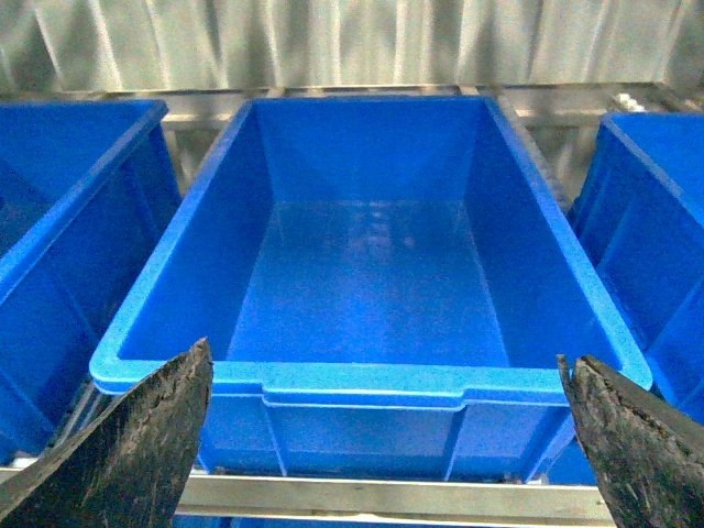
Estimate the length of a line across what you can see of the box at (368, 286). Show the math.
Actual size ≈ 35.0 cm
Edge pixels: (136, 283), (605, 291)
Size in pixels = √((605 − 136)² + (291 − 283)²) = 469 px
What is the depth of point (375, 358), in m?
0.497
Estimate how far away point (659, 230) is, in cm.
44.7
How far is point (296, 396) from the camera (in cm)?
26.5
